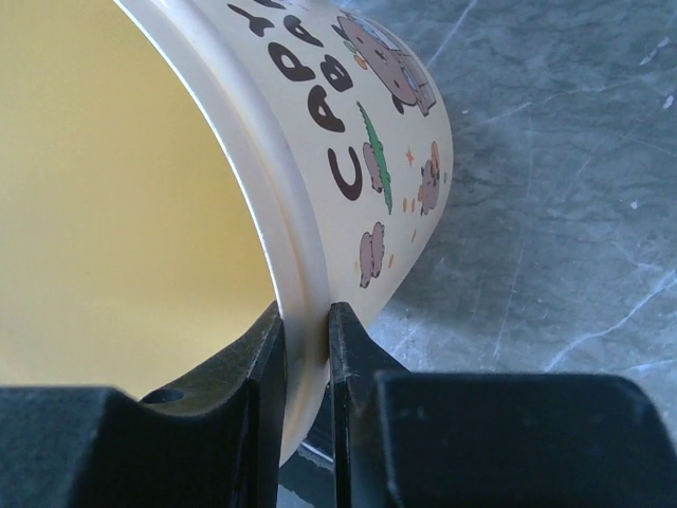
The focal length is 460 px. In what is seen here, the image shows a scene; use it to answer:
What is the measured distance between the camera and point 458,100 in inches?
14.09

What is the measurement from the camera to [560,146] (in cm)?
32.6

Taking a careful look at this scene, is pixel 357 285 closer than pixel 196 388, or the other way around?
pixel 196 388

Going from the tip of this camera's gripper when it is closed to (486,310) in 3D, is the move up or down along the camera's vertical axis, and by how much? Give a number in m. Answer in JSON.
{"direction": "down", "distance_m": 0.025}

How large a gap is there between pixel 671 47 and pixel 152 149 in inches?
12.83

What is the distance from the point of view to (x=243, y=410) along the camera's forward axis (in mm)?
65

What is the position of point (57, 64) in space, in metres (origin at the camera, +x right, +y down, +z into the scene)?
(-0.129, -0.087, 0.207)

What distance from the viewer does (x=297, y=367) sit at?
13.2 cm

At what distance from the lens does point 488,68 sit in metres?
0.347

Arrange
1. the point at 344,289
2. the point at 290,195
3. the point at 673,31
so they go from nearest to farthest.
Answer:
1. the point at 290,195
2. the point at 344,289
3. the point at 673,31

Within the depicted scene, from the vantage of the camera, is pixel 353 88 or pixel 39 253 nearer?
pixel 353 88

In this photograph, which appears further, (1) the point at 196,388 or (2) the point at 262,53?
(2) the point at 262,53

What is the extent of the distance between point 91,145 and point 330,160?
0.520 ft

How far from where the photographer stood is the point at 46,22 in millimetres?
194

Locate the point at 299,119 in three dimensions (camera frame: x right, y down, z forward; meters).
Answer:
(-0.011, -0.039, 0.132)

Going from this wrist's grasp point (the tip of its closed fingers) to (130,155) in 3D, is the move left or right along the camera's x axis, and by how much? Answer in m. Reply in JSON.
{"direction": "left", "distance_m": 0.101}

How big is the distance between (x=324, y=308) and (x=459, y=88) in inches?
11.19

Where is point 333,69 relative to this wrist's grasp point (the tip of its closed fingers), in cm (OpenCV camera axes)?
(0.7, -8.3, 1.2)

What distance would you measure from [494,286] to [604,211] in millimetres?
90

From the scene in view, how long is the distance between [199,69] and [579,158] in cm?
29.1

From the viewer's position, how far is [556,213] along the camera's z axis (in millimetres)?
328

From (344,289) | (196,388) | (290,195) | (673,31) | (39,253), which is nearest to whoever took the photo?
(196,388)

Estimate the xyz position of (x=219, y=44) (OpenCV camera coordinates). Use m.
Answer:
(-0.030, -0.052, 0.114)

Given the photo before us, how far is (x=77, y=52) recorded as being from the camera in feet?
0.668

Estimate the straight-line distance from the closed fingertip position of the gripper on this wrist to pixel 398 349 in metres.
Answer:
0.251

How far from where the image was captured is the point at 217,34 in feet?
0.376

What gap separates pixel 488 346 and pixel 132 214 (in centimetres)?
26.6
